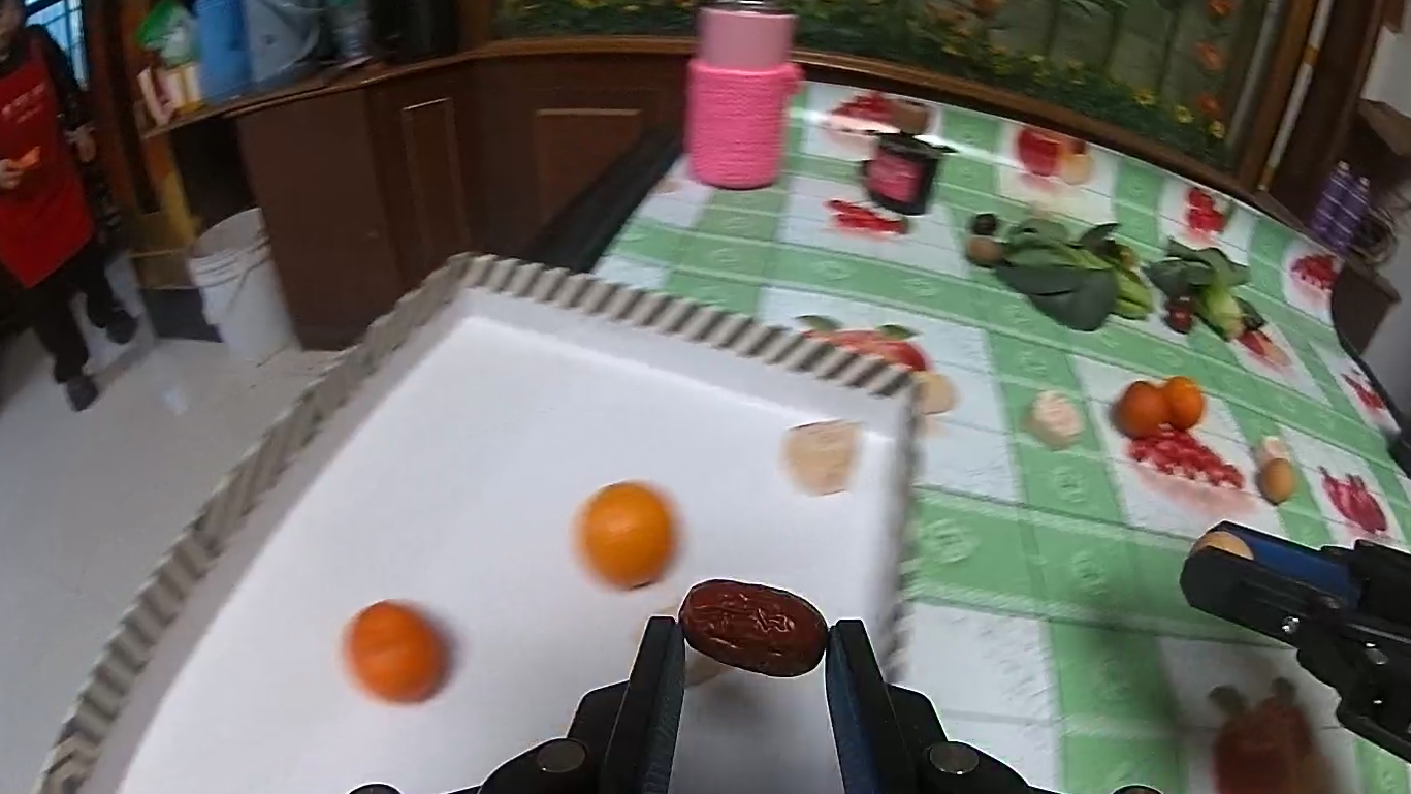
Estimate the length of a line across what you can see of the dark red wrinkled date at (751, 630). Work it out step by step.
Actual size: about 1.7 cm
Opposite edges: (741, 669), (763, 585)
Size in the image = sqrt((763 - 741)^2 + (669 - 585)^2) = 87 px
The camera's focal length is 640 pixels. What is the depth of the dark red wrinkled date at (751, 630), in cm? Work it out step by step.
Distance from the camera = focal length * actual size / size in the image = 640 * 1.7 / 87 = 12.5 cm
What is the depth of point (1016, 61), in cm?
103.4
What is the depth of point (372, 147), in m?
1.018
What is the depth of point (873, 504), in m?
0.252
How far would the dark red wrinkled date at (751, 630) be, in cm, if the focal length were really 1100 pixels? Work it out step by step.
Distance from the camera = focal length * actual size / size in the image = 1100 * 1.7 / 87 = 21.5 cm
